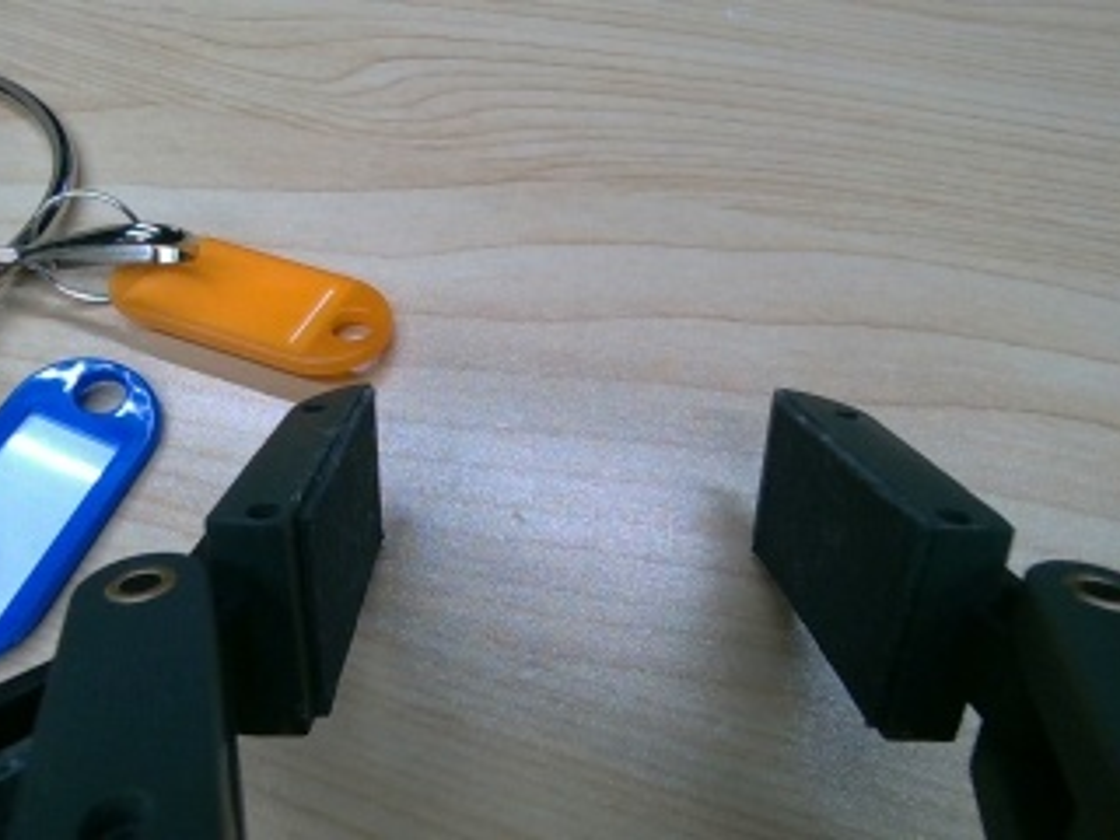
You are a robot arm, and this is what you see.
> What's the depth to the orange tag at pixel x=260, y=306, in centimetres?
It's about 12.1 centimetres away.
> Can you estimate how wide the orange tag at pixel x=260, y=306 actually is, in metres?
About 0.018 metres.
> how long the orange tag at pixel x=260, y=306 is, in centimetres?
4.6 centimetres.
